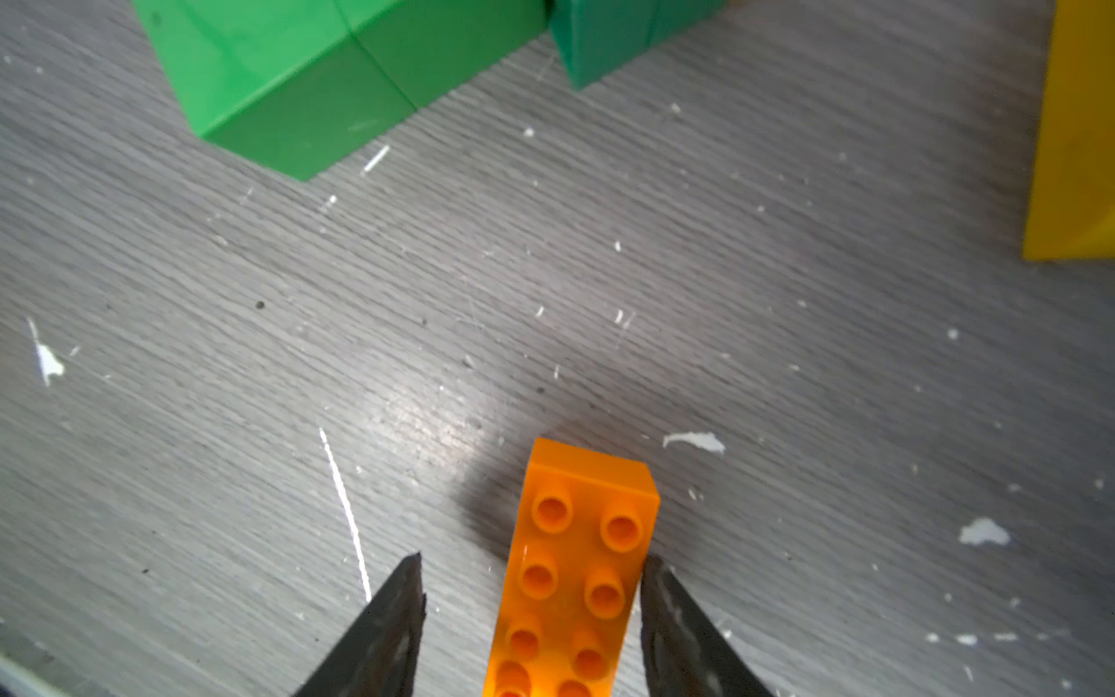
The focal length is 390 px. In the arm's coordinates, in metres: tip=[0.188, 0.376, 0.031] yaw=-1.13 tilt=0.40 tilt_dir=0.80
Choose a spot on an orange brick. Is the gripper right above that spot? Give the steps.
Orange brick: pixel (580, 574)
Spot straight below the gripper: (540, 574)
Offset right in the picture ≈ 0.011 m
Offset up in the picture ≈ 0.009 m
Picture right, in the arm's axes = (cos(yaw), sin(yaw)) = (cos(-1.13), sin(-1.13)) = (0.427, -0.904)
Picture up, in the arm's axes = (-sin(yaw), cos(yaw)) = (0.904, 0.427)
Move = offset right × picture right + offset up × picture up = 0.011 × (0.427, -0.904) + 0.009 × (0.904, 0.427) = (0.013, -0.006) m
Goal = tip + move = (0.188, 0.376) + (0.013, -0.006) = (0.201, 0.370) m
Length of the move = √(0.013² + (-0.006)²) = 0.014 m
Lined up (within 0.02 m)? 0.014 < 0.02, so yes
